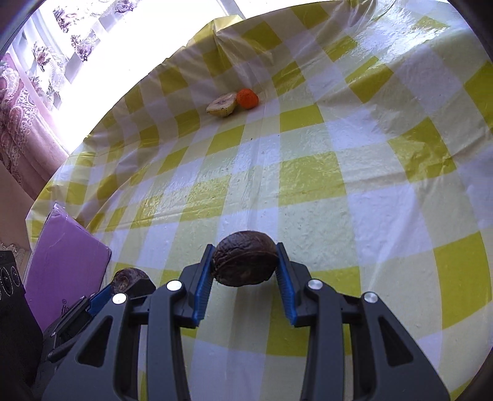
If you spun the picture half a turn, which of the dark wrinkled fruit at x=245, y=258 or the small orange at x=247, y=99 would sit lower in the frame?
The small orange
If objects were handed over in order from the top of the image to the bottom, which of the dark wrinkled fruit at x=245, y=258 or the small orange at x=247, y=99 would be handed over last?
The dark wrinkled fruit
